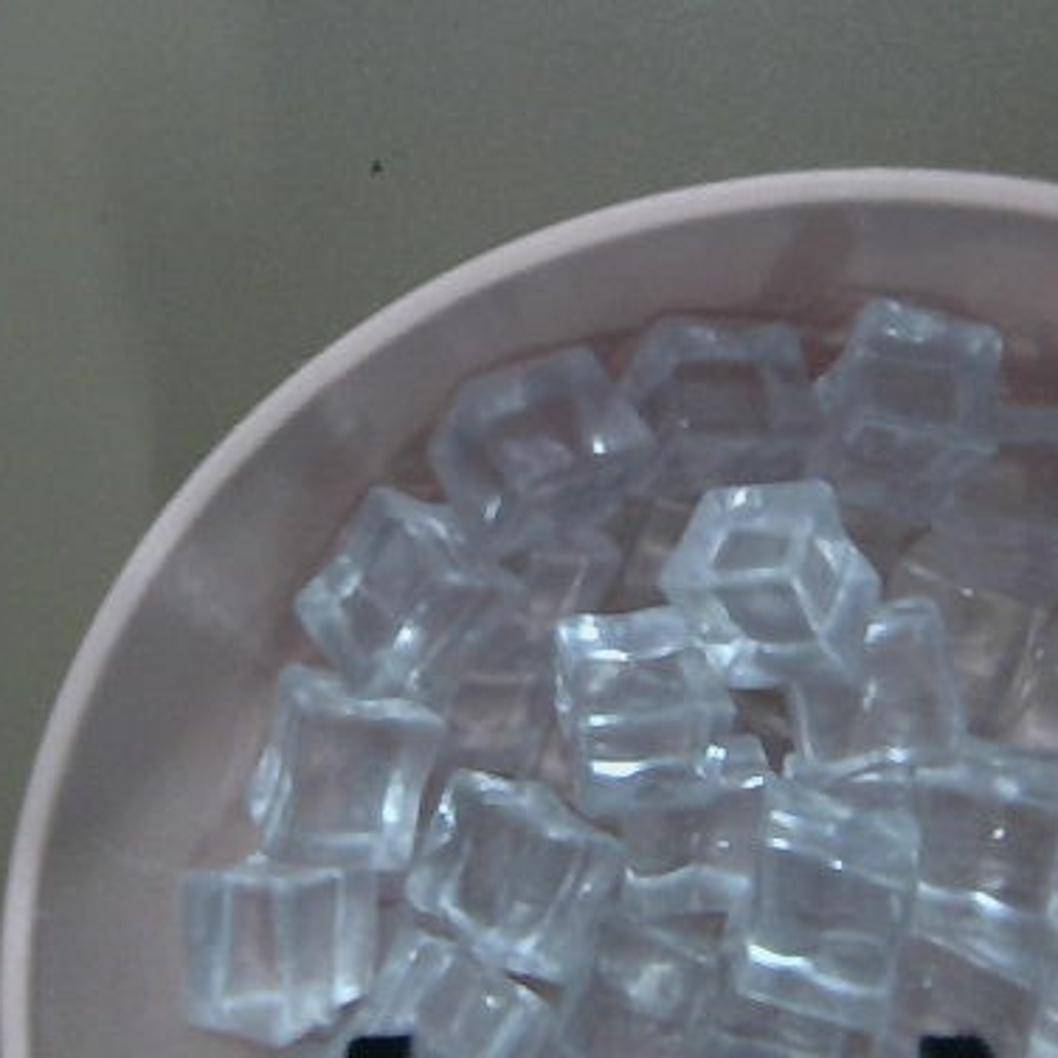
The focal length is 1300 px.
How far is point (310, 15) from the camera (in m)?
0.24
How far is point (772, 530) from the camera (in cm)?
18.5
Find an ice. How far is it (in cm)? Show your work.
Location: (769, 578)
Endpoints: (720, 490), (815, 668)
Apparent span = sqrt((815 - 720)^2 + (668 - 490)^2) = 202 px
Real span: about 3.0 cm
Depth = focal length * real span / apparent span = 1300 * 3.0 / 202 = 19.3 cm
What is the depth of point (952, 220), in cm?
14.3
